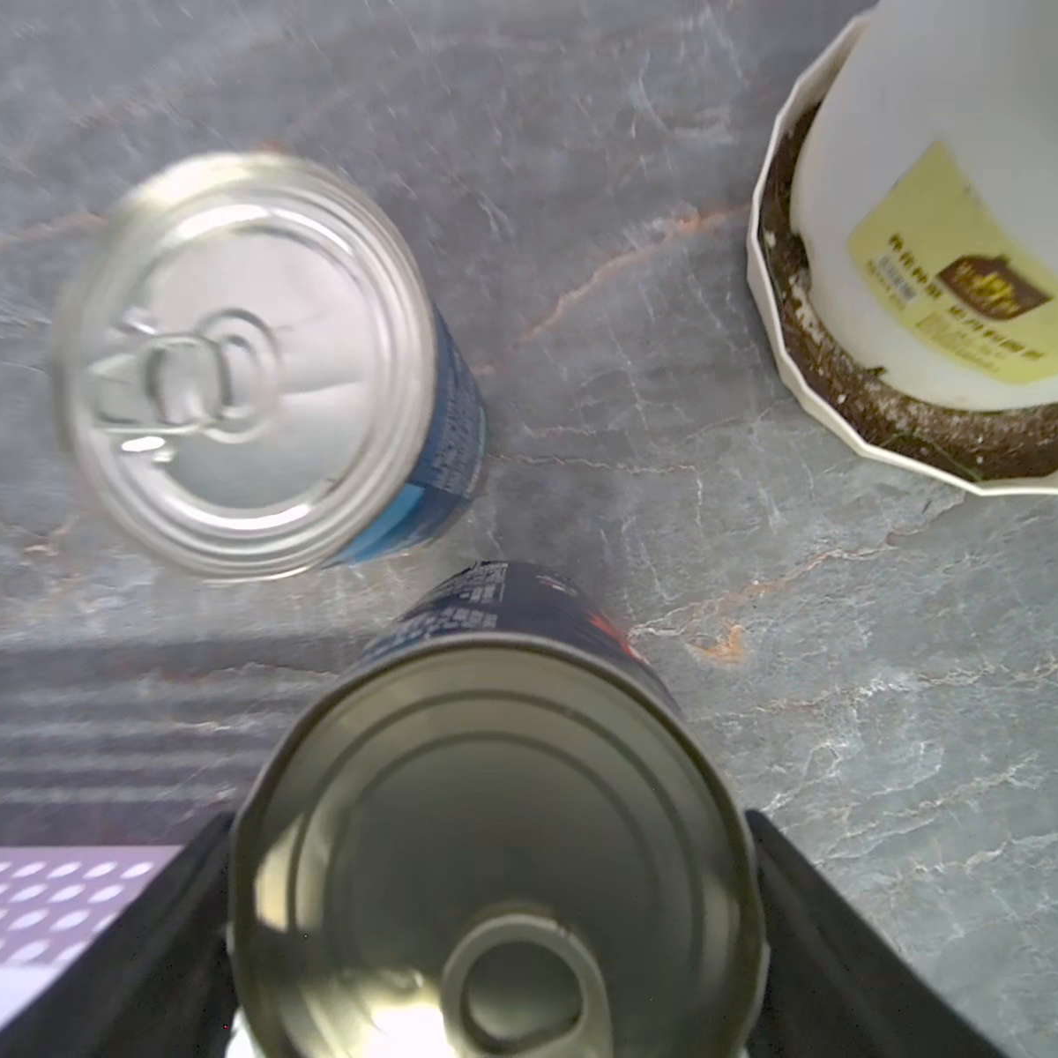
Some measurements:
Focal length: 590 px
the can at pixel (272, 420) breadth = 8 centimetres
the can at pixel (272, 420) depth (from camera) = 13 centimetres
